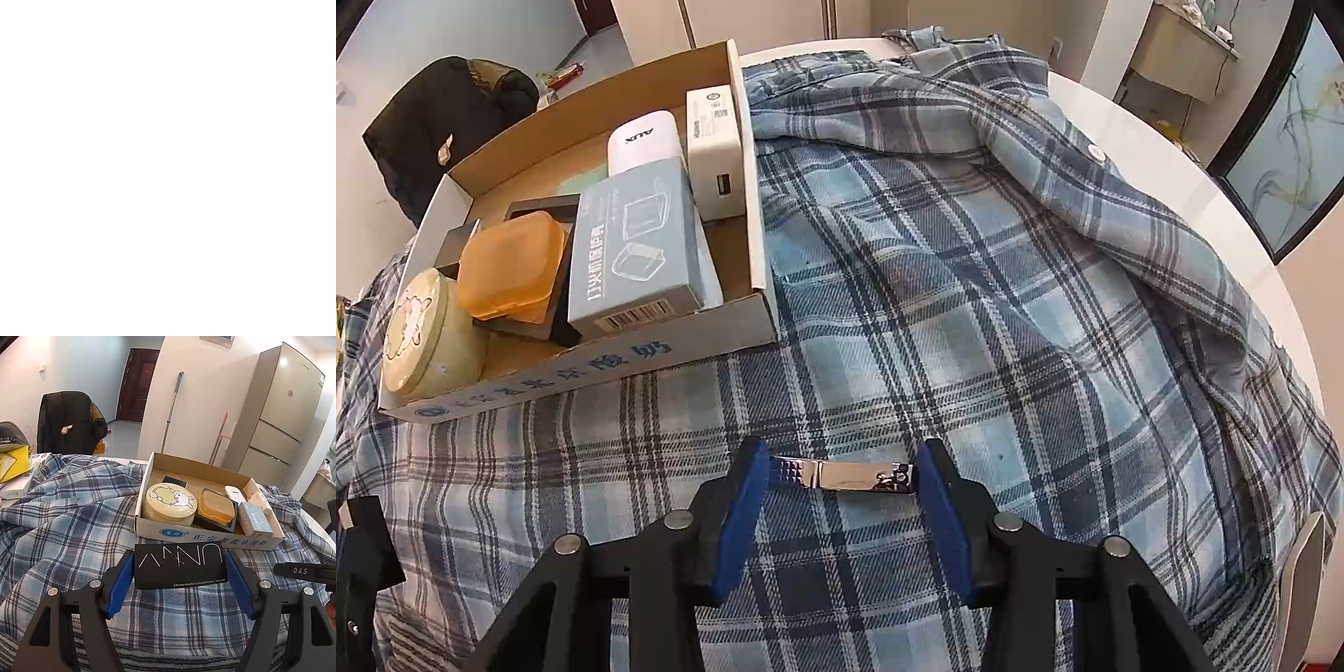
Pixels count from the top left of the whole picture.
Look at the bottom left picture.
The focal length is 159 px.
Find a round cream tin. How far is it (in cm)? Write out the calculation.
Position in the image: (169, 504)
Edges: (144, 499), (196, 508)
Span in the image = sqrt((196 - 144)^2 + (508 - 499)^2) = 53 px
Actual span: about 6.7 cm
Distance = focal length * actual span / span in the image = 159 * 6.7 / 53 = 20.1 cm
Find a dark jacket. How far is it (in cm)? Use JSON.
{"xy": [64, 421], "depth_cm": 87.6}
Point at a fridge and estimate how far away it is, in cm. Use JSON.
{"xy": [283, 421], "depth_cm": 93.3}
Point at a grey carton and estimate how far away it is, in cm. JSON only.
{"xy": [255, 519], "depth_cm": 23.9}
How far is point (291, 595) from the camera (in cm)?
6.3
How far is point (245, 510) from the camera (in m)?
0.249
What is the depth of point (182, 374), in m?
1.096
